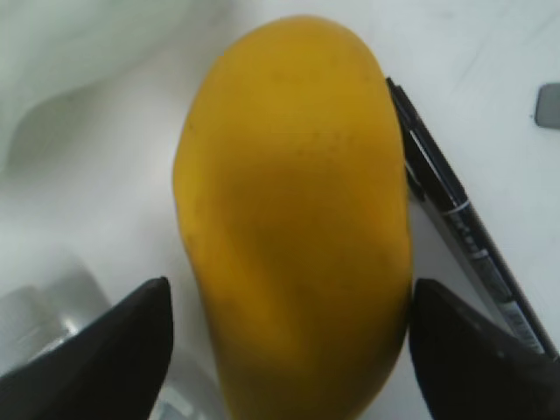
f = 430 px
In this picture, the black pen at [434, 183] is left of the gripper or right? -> right
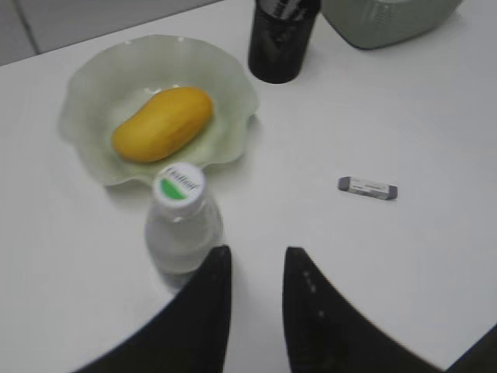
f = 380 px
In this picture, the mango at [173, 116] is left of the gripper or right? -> left
